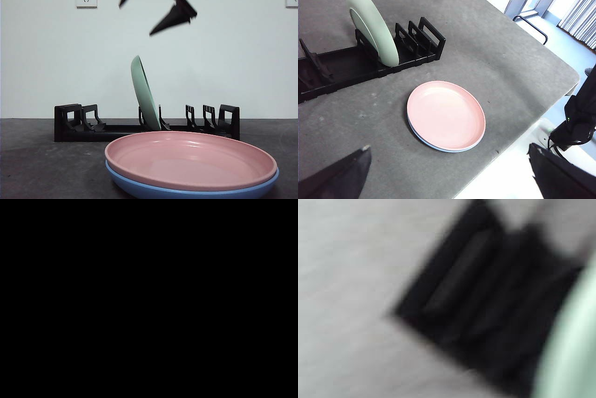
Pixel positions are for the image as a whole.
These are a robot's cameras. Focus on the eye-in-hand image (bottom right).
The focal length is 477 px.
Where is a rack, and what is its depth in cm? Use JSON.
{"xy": [481, 300], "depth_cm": 36.2}
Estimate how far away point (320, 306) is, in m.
0.506
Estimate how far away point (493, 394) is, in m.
0.382
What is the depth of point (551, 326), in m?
0.363
